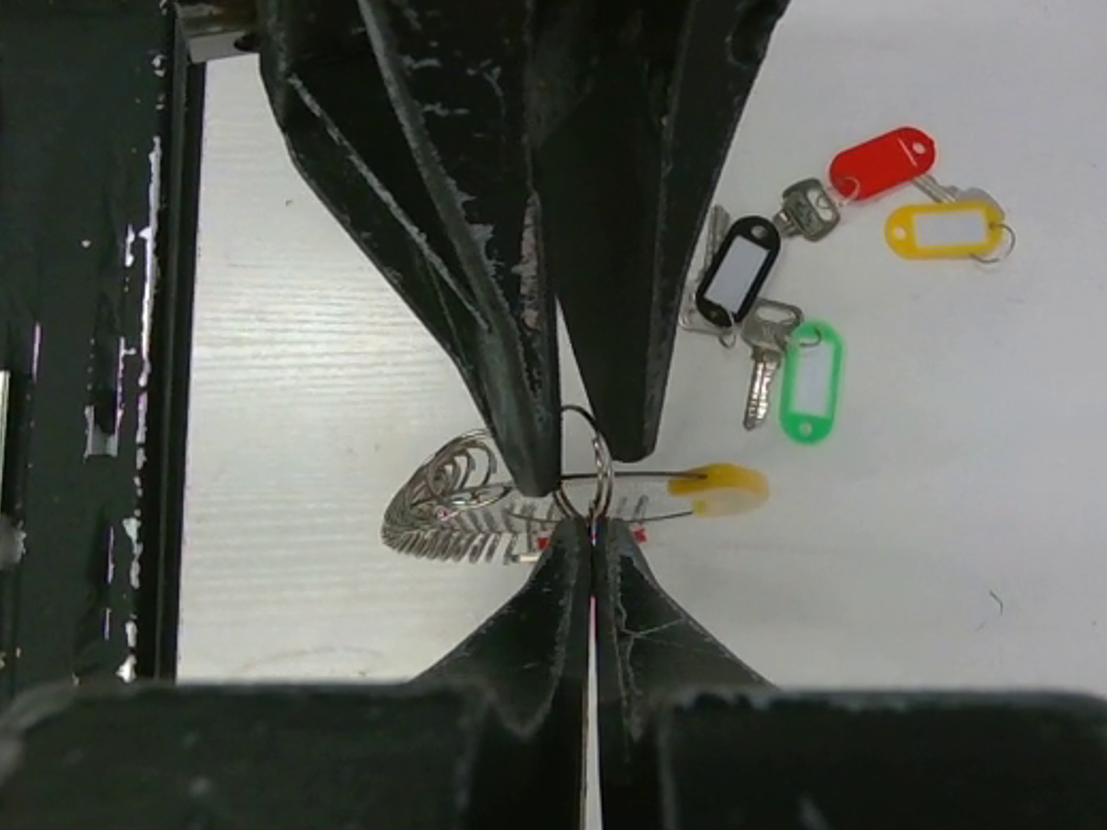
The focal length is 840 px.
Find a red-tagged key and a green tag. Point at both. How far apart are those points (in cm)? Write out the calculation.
Red-tagged key: at (888, 161), depth ≈ 33.7 cm
Green tag: at (811, 372), depth ≈ 32.7 cm
Gap across the image ≈ 9.3 cm
Depth gap = 33.7 - 32.7 = 1.0 cm
Total distance = sqrt(gap across the image^2 + depth gap^2) = sqrt(9.3^2 + 1.0^2) = 9.4 cm
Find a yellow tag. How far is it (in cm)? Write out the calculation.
Location: (926, 229)
Edges: (945, 203), (945, 257)
Apparent size = 257 - 203 = 54 px
Real size ≈ 2.3 cm
Distance = focal length * real size / apparent size = 840 * 2.3 / 54 = 35.8 cm
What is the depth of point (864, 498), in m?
0.322
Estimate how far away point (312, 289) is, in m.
0.313
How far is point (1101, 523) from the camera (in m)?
0.331
